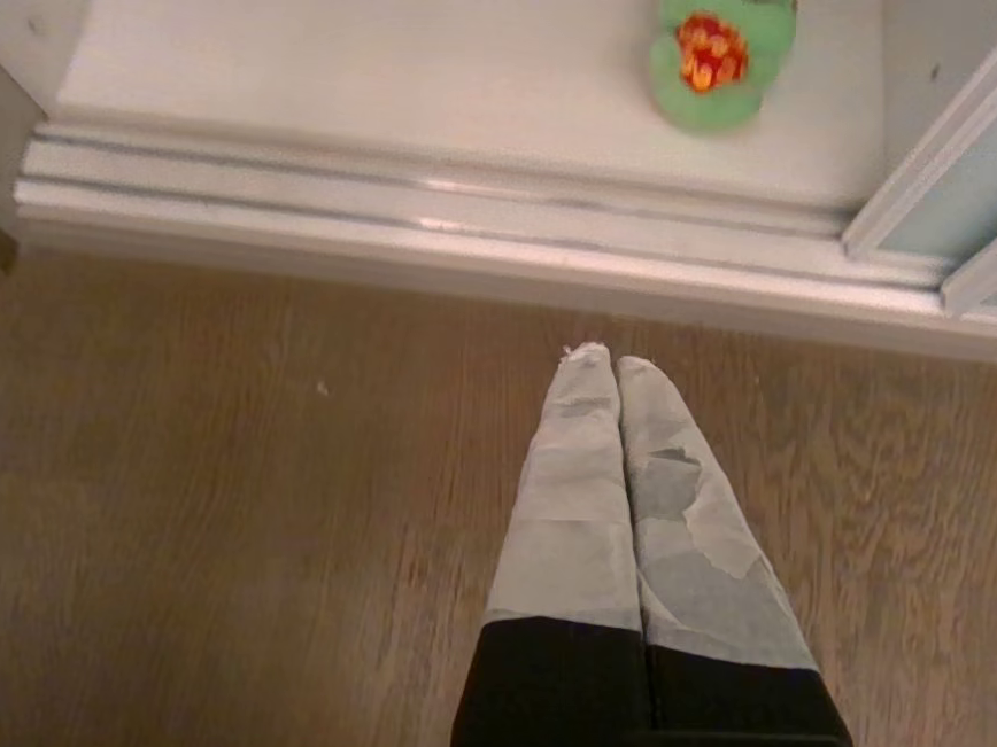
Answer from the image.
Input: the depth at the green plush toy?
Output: 62.0 cm
